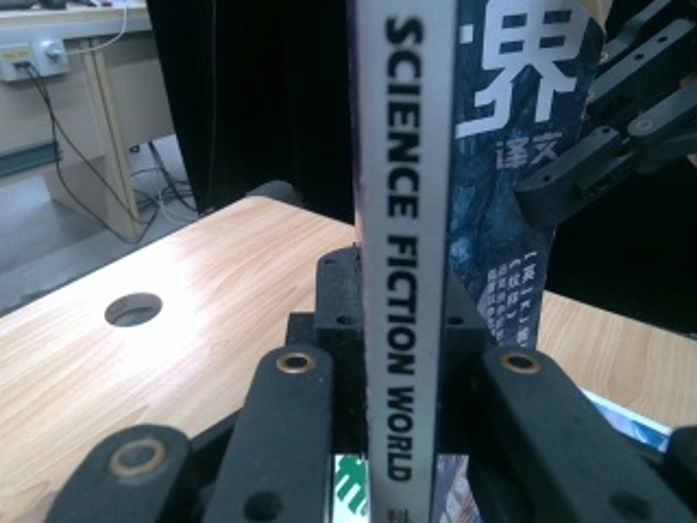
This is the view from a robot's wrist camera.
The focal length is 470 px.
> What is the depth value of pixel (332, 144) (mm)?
approx. 1569 mm
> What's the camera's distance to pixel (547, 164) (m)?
approx. 0.181 m
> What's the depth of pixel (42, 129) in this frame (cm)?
approx. 131.4 cm
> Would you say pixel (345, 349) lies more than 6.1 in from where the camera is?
no
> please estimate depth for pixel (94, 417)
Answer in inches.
approx. 12.7 in
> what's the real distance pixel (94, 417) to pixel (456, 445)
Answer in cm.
approx. 32.1 cm
